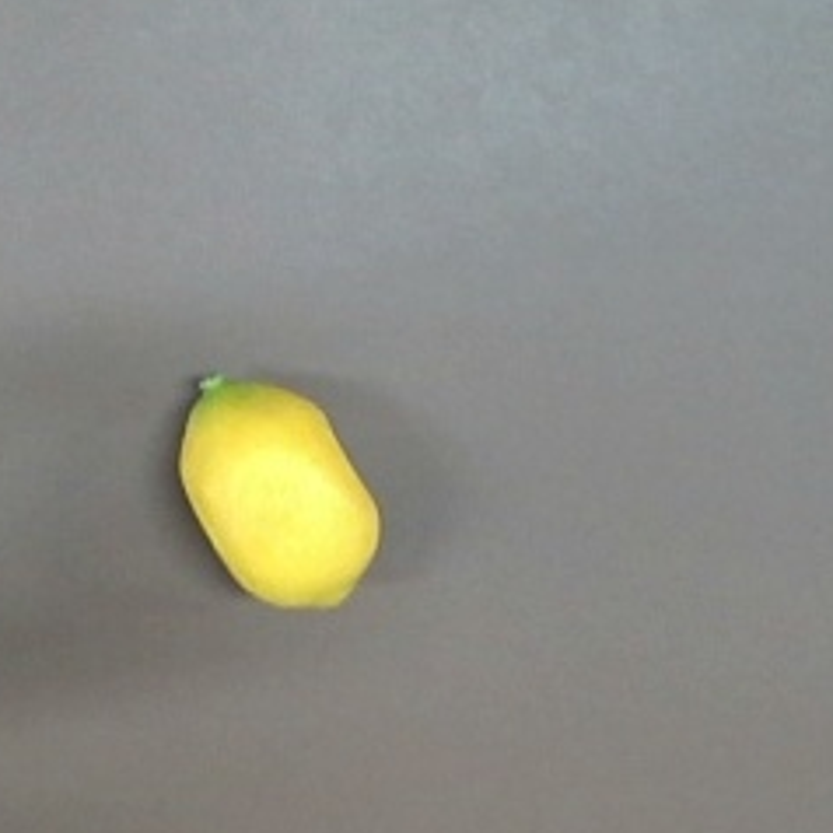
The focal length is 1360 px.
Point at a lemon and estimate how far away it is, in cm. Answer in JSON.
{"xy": [278, 502], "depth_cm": 46.5}
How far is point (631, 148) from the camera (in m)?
0.492
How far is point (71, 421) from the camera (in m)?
0.512
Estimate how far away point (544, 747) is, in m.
0.548
